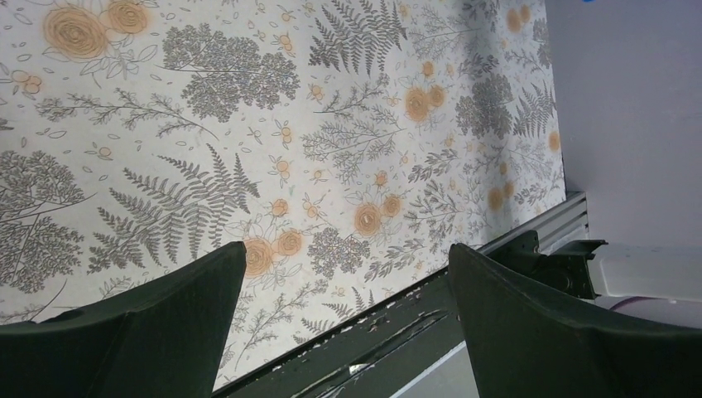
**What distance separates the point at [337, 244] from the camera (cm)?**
41.7

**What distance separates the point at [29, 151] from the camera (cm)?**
26.3

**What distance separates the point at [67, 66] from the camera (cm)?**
27.4

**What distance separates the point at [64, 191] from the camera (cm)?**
27.5

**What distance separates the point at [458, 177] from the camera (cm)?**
53.1

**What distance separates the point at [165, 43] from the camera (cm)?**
31.1

